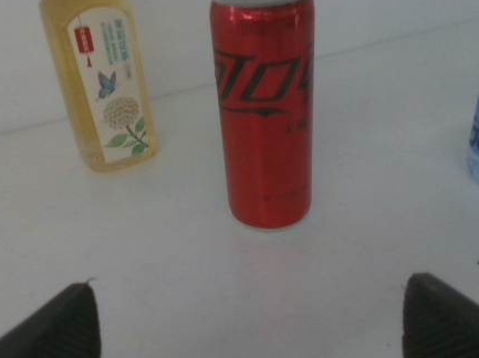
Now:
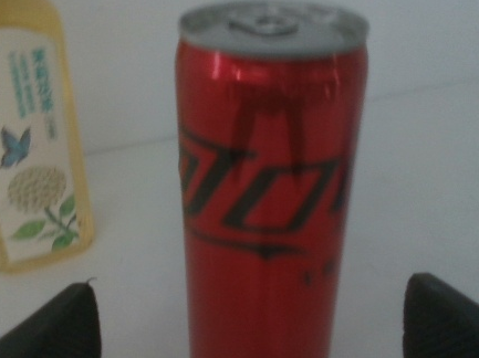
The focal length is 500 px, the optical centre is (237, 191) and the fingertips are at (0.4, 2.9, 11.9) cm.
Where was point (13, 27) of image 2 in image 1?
[103, 6]
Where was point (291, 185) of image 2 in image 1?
[275, 72]
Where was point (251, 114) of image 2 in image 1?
[252, 36]
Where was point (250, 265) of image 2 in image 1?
[256, 122]
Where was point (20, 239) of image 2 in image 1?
[112, 146]
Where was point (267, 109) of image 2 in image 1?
[260, 33]
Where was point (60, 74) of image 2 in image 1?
[132, 35]
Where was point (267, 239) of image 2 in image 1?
[264, 105]
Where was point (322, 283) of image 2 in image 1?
[299, 133]
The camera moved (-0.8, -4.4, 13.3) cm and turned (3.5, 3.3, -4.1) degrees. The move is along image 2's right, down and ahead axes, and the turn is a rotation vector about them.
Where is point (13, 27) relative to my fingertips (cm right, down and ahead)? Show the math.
Same point in image 1: (103, 6)
Lens distortion: small
Without the rotation = (103, 6) rotated by (-3.5, -3.3, 4.1) degrees = (87, 27)
Shift in x = 87 - 13 = 74 px
Pixels from centre = 87 - 237 = -150 px
Depth = (focal length * move right - pixels from centre * move ahead) / shift = (500 * (-0.8) - (-150) * 13.3) / 74 = (-400 - (-1995)) / 74 = 1595 / 74 = 21.6 cm
Right of the camera = (x - centre x) * depth / focal length = (13 - 237) * 21.6 / 500 = -9.7 cm
Down from the camera = (y - centre y) * depth / focal length = (27 - 191) * 21.6 / 500 = -7.1 cm
Offset = (right, down, depth) - fingertips = (-9.7, -7.1, 21.6) - (0.4, 2.9, 11.9) = (-10.1, -10.0, 9.7) cm
Is that point where the fingertips would close? no
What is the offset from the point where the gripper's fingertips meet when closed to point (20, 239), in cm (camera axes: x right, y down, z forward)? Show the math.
Same point in image 1: (112, 146)
Lens distortion: small
Without the rotation = (112, 146) rotated by (-3.5, -3.3, 4.1) degrees = (84, 166)
Shift in y = 166 - 239 = -73 px
Pixels from centre = 166 - 191 = -25 px
Depth = (focal length * move down - pixels from centre * move ahead) / shift = (500 * (-4.4) - (-25) * 13.3) / (-73) = (-2200 - (-332.5)) / (-73) = -1867.5 / (-73) = 25.6 cm
Right of the camera = (x - centre x) * depth / focal length = (20 - 237) * 25.6 / 500 = -11.1 cm
Down from the camera = (y - centre y) * depth / focal length = (239 - 191) * 25.6 / 500 = 2.5 cm
Offset = (right, down, depth) - fingertips = (-11.1, 2.5, 25.6) - (0.4, 2.9, 11.9) = (-11.5, -0.4, 13.7) cm
Is that point where the fingertips would close? no
